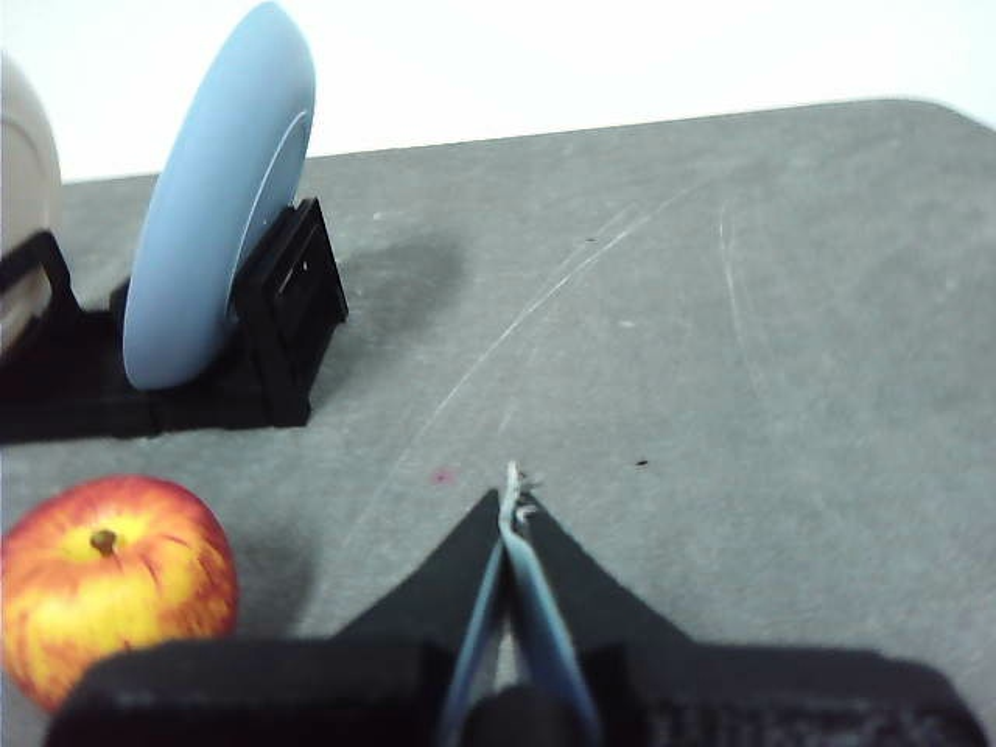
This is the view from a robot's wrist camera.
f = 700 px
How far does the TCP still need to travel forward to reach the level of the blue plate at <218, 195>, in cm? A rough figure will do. 17 cm.
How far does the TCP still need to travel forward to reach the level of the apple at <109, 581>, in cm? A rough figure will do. 5 cm.
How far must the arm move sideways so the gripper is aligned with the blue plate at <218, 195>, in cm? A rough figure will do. Left 11 cm.
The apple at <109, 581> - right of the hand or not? No.
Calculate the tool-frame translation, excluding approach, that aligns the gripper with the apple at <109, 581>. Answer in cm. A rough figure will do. Left 11 cm, down 6 cm.
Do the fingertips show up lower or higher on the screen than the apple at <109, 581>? Higher.
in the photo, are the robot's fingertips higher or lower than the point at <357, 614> Higher.
